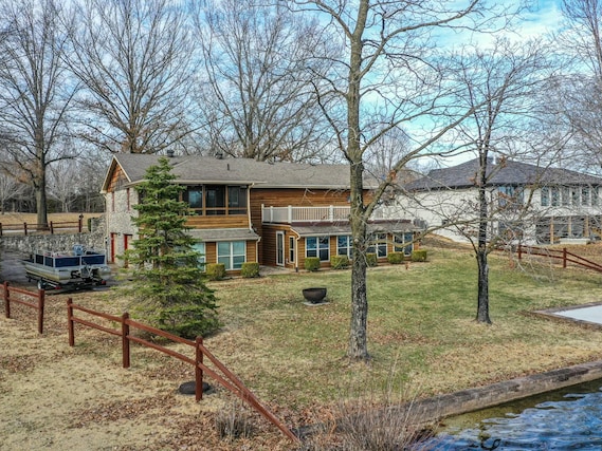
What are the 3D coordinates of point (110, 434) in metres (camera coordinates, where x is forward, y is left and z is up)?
(6.43, 2.60, -2.86)

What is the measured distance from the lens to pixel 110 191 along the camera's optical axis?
27465 millimetres

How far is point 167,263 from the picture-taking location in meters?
11.4

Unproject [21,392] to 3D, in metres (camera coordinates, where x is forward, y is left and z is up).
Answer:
(8.02, 4.74, -2.84)

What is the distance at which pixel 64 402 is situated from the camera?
7.55 meters

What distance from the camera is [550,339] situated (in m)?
11.3

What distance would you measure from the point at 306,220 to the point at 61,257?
12.1m

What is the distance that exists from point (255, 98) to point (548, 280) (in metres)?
28.2

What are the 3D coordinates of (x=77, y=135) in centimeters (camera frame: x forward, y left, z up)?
(3589, 1698, 684)

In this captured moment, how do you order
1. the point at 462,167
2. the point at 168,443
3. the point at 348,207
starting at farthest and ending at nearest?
the point at 462,167 > the point at 348,207 > the point at 168,443

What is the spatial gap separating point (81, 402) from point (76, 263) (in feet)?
39.5

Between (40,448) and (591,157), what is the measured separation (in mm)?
20227

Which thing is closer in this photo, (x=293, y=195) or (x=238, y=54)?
(x=293, y=195)

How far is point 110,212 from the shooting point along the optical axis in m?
27.3

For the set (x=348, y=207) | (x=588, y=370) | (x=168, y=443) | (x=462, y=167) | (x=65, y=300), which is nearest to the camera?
(x=168, y=443)

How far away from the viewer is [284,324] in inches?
504

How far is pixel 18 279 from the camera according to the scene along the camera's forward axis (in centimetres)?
2087

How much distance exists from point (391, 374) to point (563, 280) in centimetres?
1603

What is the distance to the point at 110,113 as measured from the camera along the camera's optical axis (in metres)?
36.7

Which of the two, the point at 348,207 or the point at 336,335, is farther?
the point at 348,207

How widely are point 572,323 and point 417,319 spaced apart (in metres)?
4.18

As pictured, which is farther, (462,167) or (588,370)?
(462,167)

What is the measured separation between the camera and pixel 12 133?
60.9 feet
